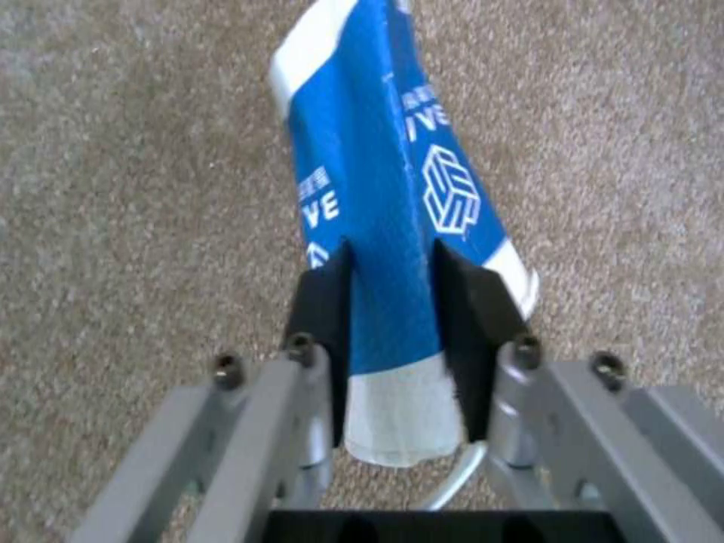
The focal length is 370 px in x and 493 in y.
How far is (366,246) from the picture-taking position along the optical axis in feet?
0.397

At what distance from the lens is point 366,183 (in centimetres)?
12.1
